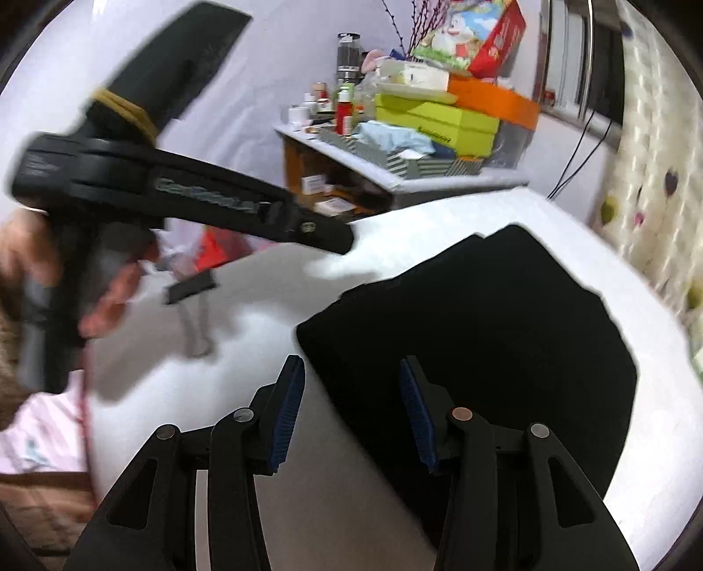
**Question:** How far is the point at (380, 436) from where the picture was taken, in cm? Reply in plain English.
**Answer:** Measured from the camera, the point at (380, 436) is 10.7 cm away.

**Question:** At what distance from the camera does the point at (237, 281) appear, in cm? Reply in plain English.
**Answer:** The distance from the camera to the point at (237, 281) is 19.7 cm.

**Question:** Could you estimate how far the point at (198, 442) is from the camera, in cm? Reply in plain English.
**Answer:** In camera coordinates, the point at (198, 442) has a depth of 6.3 cm.

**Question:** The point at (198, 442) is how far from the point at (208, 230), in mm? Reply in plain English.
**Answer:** Between the point at (208, 230) and the point at (198, 442), the distance is 1017 mm.

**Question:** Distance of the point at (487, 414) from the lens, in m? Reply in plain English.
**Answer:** Seen from the camera, the point at (487, 414) lies at a depth of 0.105 m.

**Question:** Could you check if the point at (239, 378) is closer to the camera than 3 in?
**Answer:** nope

